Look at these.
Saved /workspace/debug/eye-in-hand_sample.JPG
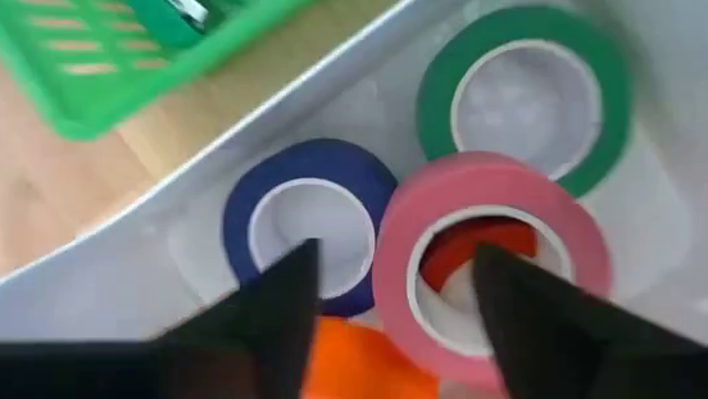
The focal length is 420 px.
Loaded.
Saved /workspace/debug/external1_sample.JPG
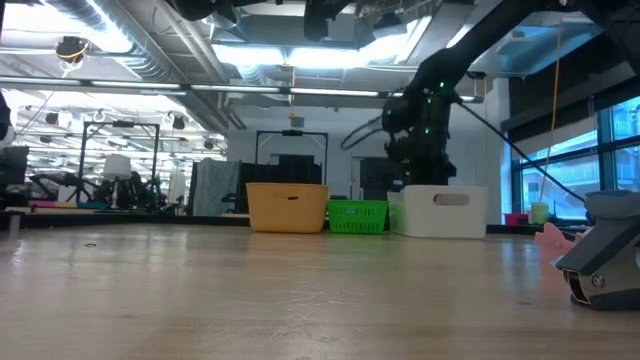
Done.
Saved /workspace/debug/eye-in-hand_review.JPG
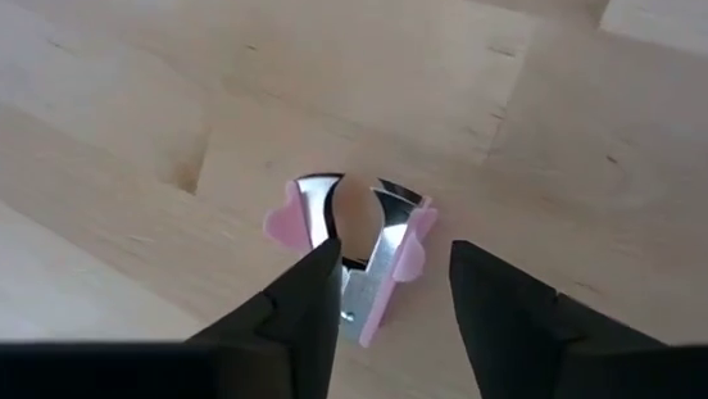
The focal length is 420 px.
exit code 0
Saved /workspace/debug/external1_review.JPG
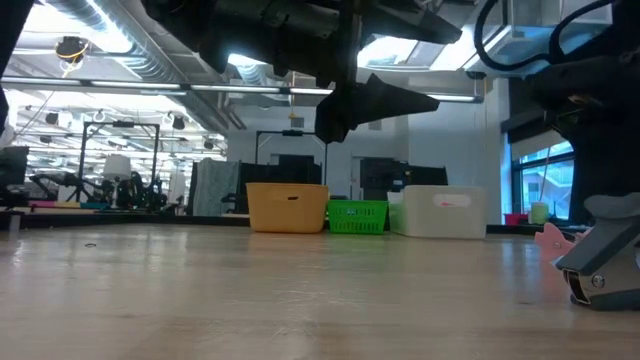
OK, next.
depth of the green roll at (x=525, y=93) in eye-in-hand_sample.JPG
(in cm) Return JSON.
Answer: {"value_cm": 12.2}
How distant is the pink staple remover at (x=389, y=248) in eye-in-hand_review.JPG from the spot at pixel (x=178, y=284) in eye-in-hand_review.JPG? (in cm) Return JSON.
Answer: {"value_cm": 10.1}
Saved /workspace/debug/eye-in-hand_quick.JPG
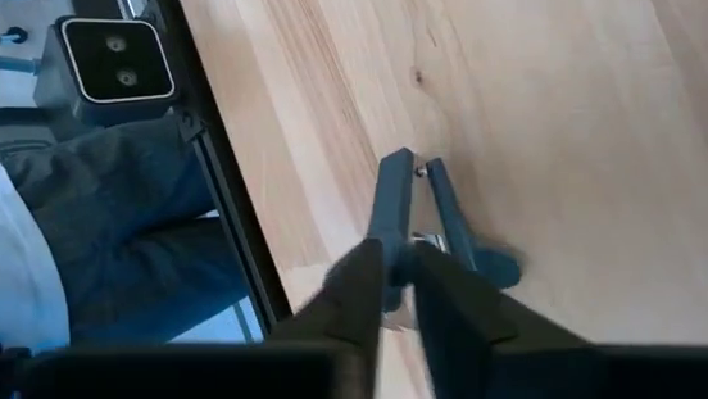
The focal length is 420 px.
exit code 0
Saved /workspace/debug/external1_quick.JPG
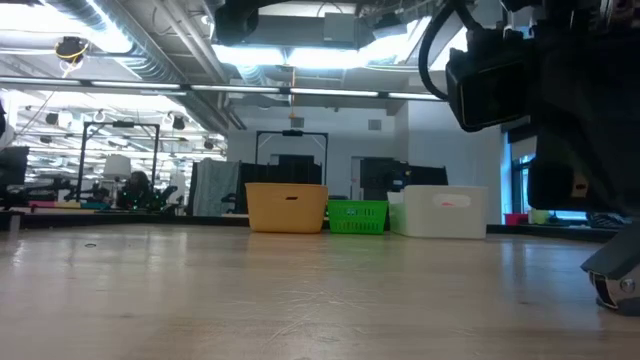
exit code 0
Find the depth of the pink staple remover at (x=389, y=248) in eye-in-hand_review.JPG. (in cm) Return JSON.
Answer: {"value_cm": 11.8}
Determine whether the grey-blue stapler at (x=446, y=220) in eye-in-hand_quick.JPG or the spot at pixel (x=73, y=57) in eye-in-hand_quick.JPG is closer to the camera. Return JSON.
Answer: {"value": "grey-blue stapler at (x=446, y=220) in eye-in-hand_quick.JPG"}
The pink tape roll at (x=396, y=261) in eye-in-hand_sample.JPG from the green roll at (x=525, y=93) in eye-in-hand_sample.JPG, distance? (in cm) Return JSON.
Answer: {"value_cm": 6.4}
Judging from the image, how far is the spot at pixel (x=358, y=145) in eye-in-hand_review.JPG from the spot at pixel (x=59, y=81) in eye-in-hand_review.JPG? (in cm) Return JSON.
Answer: {"value_cm": 15.0}
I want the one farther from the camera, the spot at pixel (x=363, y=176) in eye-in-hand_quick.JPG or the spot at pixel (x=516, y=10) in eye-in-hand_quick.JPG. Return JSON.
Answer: {"value": "spot at pixel (x=363, y=176) in eye-in-hand_quick.JPG"}
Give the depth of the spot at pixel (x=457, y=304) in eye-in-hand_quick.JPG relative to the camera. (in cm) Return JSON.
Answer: {"value_cm": 7.1}
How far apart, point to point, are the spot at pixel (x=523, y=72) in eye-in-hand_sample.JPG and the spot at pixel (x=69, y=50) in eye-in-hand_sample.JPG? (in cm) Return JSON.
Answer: {"value_cm": 12.8}
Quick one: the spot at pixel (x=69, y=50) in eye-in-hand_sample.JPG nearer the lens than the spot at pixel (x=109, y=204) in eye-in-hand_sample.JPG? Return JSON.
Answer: {"value": true}
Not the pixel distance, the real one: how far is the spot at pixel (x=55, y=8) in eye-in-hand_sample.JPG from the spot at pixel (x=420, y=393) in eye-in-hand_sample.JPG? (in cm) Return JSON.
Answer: {"value_cm": 15.3}
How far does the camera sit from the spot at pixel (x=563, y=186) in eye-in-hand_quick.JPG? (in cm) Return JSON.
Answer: {"value_cm": 11.7}
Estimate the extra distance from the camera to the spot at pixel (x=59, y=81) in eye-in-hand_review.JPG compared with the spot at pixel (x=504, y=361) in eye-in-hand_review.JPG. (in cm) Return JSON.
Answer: {"value_cm": 11.4}
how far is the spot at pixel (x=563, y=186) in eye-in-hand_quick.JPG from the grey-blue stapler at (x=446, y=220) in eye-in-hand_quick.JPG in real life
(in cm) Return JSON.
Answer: {"value_cm": 3.5}
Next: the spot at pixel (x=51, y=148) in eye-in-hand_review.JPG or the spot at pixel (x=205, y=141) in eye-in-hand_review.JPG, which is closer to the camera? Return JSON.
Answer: {"value": "spot at pixel (x=205, y=141) in eye-in-hand_review.JPG"}
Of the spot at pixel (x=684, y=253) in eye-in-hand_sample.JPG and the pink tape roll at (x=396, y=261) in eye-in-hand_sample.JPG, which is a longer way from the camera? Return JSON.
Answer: {"value": "spot at pixel (x=684, y=253) in eye-in-hand_sample.JPG"}
